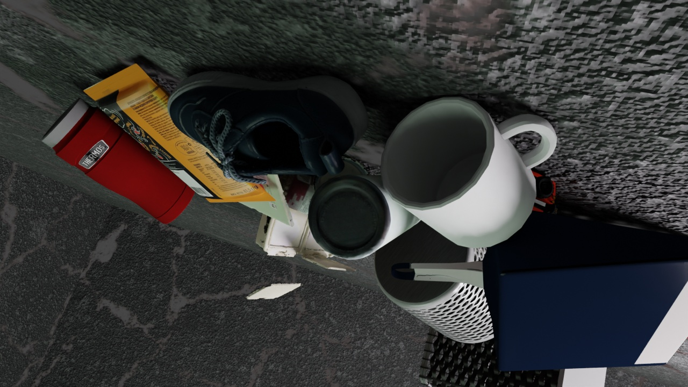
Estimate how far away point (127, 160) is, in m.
0.677
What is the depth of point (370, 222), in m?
0.445
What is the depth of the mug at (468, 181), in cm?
38.1
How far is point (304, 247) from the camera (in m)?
0.725
